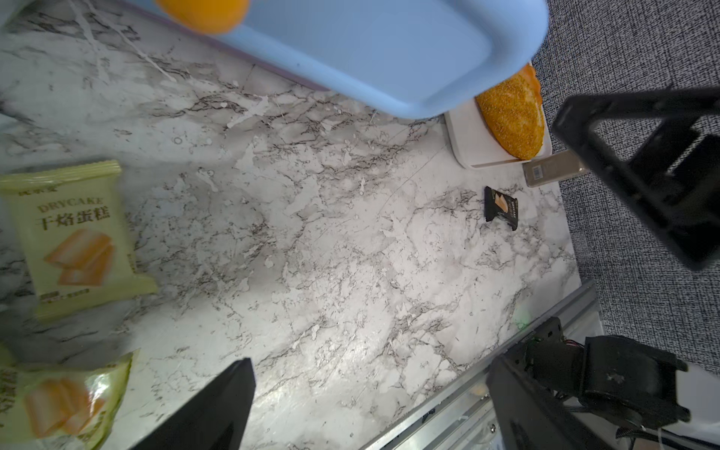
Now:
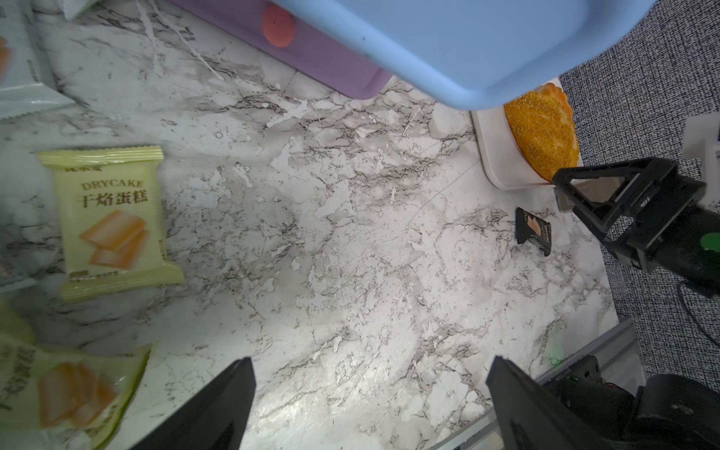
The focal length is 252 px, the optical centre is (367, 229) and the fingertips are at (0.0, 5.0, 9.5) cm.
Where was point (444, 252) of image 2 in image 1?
[415, 236]
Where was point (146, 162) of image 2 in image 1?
[103, 177]
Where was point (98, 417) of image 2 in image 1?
[88, 424]
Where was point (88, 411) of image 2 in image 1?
[78, 420]
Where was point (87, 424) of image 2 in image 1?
[79, 431]
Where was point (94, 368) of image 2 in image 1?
[78, 381]
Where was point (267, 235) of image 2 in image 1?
[237, 237]
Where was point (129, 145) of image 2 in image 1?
[83, 161]
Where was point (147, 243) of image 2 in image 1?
[115, 258]
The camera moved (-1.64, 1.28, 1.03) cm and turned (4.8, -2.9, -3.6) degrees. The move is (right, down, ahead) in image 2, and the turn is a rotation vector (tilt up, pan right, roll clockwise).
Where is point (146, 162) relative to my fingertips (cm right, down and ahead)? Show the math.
In image 1: (103, 177)
Lens distortion: small
Without the rotation = (103, 177) rotated by (-4.8, 2.9, 3.6) degrees = (135, 186)
Disparity in y = 186 − 162 = 24 px
Pixels from centre = 186 − 229 = -43 px
Depth = (focal length × move down − pixels from centre × move ahead) / disparity = (252 × 1.28 − (-43) × 1.03) / 24 = (322.56 − (-44.29)) / 24 = 366.85 / 24 = 15.3 cm
Right of the camera ≈ -13.5 cm
Down from the camera ≈ -3.8 cm
Offset = (right, down, depth) − fingertips = (-13.5, -3.8, 15.3) − (0.0, 5.0, 9.5) = (-13.5, -8.8, 5.8) cm
Between the fingers? no
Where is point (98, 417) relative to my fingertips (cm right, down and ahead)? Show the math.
In image 1: (88, 424)
Lens distortion: small, but non-square pixels can throw off triangulation
Depth by eye ≈ 12.2 cm
Right of the camera ≈ -13.1 cm
Down from the camera ≈ 8.6 cm
Offset = (right, down, depth) − fingertips = (-13.1, 8.6, 12.2) − (0.0, 5.0, 9.5) = (-13.1, 3.6, 2.7) cm
Between the fingers? no
